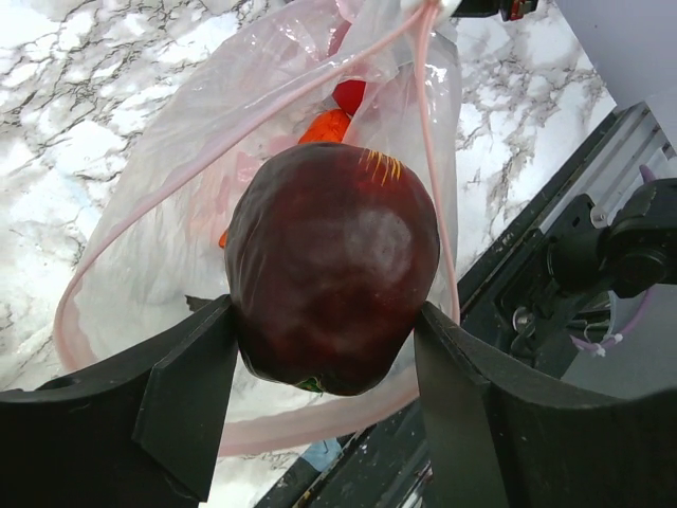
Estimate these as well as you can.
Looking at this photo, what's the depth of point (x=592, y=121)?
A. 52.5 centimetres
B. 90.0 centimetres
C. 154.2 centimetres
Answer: A. 52.5 centimetres
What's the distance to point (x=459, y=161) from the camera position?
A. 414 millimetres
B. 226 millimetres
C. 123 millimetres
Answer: A. 414 millimetres
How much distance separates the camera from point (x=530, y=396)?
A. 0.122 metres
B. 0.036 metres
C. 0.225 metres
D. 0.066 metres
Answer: D. 0.066 metres
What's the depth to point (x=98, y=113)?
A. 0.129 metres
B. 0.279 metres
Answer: B. 0.279 metres
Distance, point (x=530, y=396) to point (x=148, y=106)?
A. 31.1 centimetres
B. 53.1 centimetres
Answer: A. 31.1 centimetres
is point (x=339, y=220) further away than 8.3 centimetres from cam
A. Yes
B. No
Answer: A. Yes
